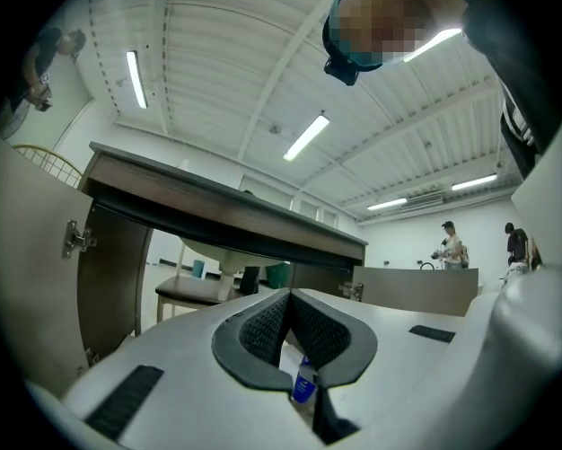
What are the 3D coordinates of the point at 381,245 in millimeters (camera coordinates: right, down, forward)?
(3575, 753, 4159)

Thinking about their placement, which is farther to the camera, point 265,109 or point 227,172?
point 227,172

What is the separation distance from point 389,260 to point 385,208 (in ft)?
5.713

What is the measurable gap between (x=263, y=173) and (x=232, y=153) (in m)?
0.970

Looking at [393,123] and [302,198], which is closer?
[393,123]

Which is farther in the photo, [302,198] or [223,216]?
[302,198]

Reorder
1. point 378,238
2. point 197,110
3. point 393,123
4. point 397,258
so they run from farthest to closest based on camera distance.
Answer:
1. point 378,238
2. point 397,258
3. point 197,110
4. point 393,123

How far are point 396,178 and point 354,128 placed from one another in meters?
1.687

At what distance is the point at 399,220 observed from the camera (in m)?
3.801

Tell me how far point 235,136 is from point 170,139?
183.4 centimetres

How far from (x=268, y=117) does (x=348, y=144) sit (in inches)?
61.17

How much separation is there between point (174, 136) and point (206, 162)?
45.66 inches

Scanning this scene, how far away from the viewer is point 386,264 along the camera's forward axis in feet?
12.479

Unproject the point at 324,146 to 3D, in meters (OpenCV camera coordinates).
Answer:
(0.862, -1.562, 2.405)

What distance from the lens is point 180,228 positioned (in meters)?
0.205

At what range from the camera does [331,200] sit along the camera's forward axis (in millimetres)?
4220

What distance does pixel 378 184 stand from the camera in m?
2.900

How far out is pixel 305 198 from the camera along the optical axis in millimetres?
4090

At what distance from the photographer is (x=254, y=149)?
2910 mm

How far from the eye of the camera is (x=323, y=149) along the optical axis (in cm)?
247.7

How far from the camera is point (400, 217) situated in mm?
3442

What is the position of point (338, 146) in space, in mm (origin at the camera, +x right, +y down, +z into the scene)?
(1107, -1530, 2305)

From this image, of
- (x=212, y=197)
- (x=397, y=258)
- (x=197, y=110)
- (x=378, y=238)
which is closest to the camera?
(x=212, y=197)
